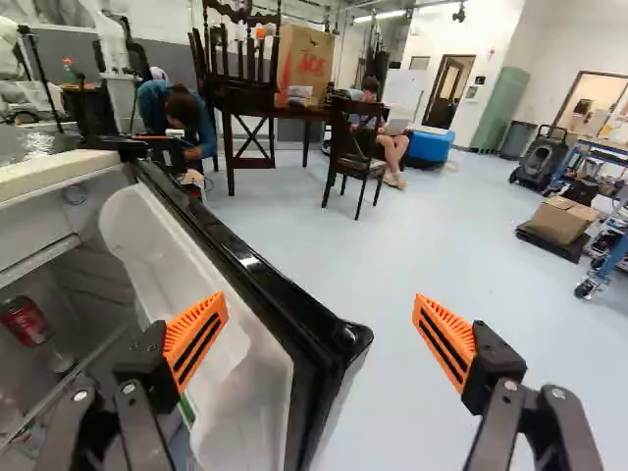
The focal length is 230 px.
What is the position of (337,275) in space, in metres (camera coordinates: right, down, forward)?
(0.082, 0.182, 1.439)

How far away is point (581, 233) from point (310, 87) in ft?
9.47

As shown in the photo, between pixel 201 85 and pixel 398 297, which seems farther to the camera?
pixel 201 85

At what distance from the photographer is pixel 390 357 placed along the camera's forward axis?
1.04m

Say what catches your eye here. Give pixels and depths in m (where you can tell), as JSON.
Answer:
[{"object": "floor", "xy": [392, 236], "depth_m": 1.921}, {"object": "door", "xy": [281, 304]}, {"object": "red can", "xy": [25, 321]}]

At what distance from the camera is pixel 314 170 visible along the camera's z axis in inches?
122.69

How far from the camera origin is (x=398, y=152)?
2.88m

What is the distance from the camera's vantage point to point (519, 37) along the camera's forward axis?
4605mm

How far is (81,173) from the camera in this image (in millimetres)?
327

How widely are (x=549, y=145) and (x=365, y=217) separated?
142.42 inches

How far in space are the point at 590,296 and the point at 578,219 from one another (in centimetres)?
95.6

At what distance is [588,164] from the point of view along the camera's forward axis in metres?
3.46

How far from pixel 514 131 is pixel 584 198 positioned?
289.1 centimetres

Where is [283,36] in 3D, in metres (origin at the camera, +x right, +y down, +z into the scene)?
(-0.365, -1.878, 2.072)

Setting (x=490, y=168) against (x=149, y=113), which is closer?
(x=149, y=113)

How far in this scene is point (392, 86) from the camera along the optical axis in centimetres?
622.8

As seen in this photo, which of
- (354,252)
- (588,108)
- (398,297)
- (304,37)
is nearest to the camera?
(398,297)

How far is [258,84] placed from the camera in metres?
1.88
